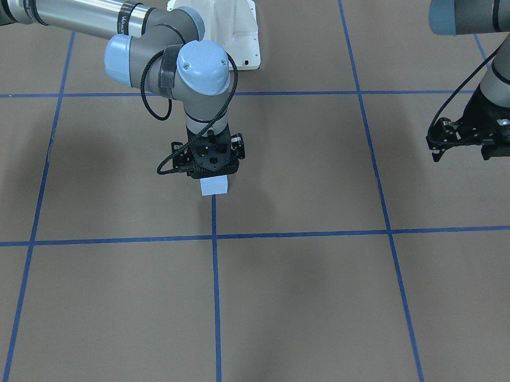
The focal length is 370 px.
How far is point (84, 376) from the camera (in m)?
0.71
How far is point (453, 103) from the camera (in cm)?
102.0
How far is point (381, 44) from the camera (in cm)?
110.6
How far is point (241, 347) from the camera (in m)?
0.74
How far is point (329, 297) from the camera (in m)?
0.79
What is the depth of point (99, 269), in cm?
79.0
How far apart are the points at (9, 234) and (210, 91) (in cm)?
58.4
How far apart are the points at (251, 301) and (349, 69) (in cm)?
70.2
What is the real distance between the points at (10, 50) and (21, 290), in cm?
66.9
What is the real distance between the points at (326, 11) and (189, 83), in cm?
80.1
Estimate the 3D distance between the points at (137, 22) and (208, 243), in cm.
46.0
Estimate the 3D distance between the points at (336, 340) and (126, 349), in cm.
42.0
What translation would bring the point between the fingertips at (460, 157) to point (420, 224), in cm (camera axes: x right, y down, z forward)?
0.4, 14.5, 16.4
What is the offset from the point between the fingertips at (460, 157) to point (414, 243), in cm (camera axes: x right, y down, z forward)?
-2.2, 18.4, 14.0
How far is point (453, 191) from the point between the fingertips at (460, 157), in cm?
23.9
